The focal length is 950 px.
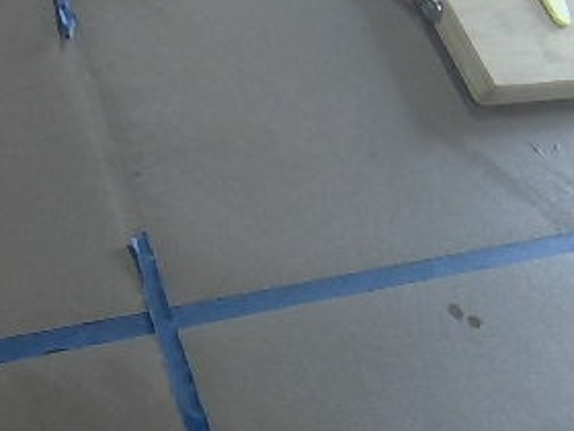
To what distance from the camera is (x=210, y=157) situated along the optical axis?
442 millimetres

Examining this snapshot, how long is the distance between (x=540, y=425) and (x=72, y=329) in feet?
0.686

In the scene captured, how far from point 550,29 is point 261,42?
6.86 inches

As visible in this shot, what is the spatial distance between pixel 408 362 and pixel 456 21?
207mm

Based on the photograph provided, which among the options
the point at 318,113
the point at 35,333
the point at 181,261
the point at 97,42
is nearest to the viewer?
the point at 35,333

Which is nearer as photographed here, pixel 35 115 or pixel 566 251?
pixel 35 115

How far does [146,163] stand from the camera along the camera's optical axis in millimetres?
427

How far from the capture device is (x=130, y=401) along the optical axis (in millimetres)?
364

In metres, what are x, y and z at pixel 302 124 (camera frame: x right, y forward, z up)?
(0.007, 0.474, 0.045)

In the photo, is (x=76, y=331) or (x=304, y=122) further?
(x=304, y=122)

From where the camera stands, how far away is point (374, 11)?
538 millimetres

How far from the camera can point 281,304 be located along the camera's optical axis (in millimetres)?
414

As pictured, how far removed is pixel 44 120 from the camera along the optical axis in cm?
41.7

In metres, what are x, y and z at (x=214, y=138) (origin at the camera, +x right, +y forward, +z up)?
(-0.034, 0.449, 0.036)

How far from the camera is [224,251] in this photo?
417 mm

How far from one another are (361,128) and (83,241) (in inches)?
6.45

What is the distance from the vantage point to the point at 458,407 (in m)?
0.421

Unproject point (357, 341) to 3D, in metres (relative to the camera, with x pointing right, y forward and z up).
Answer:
(0.030, 0.419, -0.055)

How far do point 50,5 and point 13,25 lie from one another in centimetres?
2.4

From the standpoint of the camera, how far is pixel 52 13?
17.76 inches

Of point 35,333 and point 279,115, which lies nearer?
point 35,333

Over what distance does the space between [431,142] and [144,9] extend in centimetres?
16.1

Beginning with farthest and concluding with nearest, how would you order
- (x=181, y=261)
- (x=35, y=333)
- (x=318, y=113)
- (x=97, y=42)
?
(x=318, y=113), (x=97, y=42), (x=181, y=261), (x=35, y=333)
